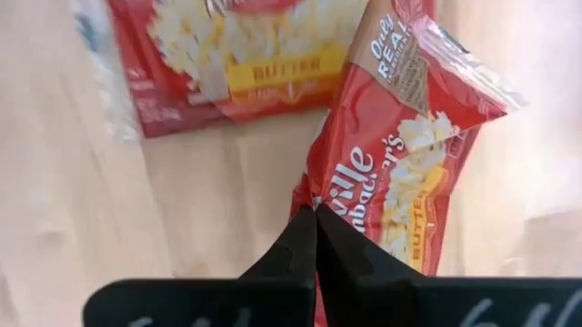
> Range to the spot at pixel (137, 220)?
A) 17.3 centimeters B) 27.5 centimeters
A) 17.3 centimeters
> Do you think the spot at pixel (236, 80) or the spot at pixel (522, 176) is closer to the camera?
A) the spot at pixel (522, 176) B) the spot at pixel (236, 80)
B) the spot at pixel (236, 80)
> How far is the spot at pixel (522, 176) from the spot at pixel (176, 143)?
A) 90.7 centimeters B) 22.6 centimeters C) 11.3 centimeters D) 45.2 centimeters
B) 22.6 centimeters
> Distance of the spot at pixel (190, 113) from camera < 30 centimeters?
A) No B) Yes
B) Yes
